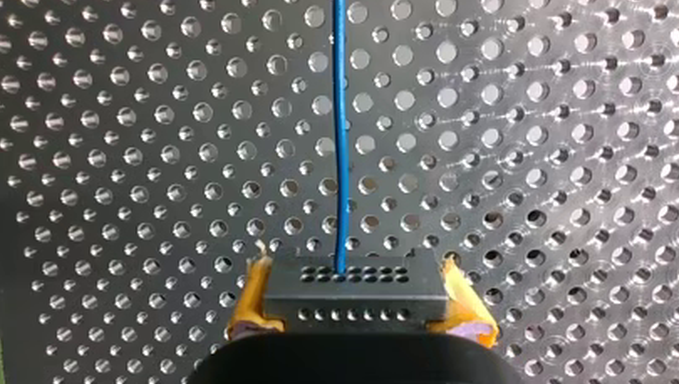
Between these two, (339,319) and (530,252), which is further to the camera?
(530,252)

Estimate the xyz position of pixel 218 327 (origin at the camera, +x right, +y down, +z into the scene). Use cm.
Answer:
(-6.7, 7.5, 27.9)

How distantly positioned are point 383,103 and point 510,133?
0.202 feet

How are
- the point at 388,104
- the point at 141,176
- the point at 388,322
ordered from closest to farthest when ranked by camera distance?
the point at 388,322 < the point at 388,104 < the point at 141,176

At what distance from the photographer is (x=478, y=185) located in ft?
0.802

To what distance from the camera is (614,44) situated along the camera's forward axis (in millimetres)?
224

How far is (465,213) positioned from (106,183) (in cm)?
18.6

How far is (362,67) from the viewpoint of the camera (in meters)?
0.240

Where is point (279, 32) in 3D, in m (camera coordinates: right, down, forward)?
(-0.028, -0.075, 0.241)

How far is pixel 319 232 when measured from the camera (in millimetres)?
260

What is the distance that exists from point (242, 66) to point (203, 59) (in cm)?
1.9

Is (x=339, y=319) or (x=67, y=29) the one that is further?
(x=67, y=29)

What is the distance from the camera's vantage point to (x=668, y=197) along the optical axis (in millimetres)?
235

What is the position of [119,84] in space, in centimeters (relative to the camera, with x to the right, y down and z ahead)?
(-11.0, -5.3, 25.7)

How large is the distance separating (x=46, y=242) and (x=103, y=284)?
0.038 metres

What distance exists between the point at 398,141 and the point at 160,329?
0.169m

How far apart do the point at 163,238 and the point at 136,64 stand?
9.0 centimetres

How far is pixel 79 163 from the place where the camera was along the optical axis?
268mm

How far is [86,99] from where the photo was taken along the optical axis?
261mm

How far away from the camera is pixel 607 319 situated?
0.250 m

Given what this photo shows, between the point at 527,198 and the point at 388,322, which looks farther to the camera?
the point at 527,198

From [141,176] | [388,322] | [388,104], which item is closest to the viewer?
[388,322]

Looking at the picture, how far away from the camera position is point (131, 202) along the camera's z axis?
0.270 meters
